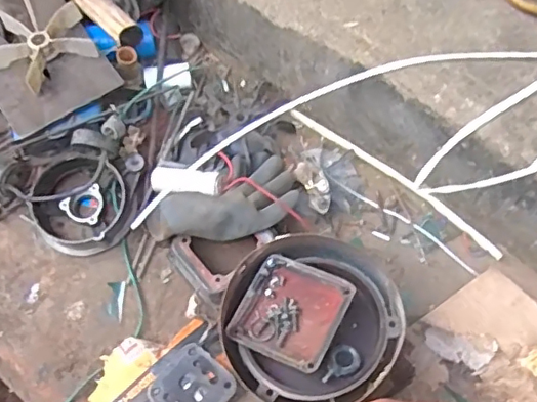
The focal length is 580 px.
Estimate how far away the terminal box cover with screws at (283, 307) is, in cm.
63.7
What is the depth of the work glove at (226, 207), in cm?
71.4
